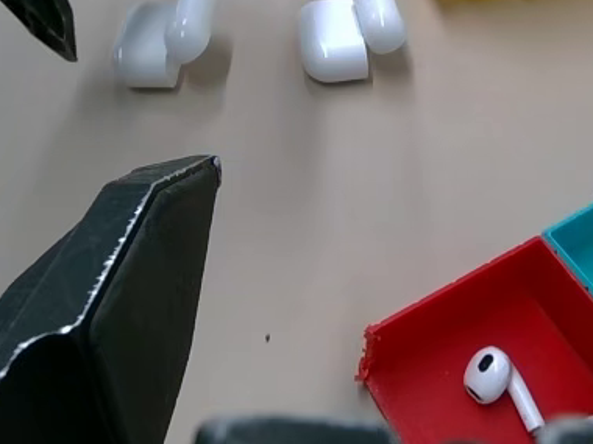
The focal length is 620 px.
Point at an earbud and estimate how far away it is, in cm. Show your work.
Pixel: (489, 377)
Edges: (471, 358), (540, 427)
Span in the image = √((540 − 471)² + (427 − 358)²) = 98 px
Actual span ≈ 2.9 cm
Depth = focal length × actual span ÷ span in the image = 620 × 2.9 ÷ 98 = 18.3 cm
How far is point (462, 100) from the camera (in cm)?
28.8
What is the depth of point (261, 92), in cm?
29.1
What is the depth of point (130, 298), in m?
0.064
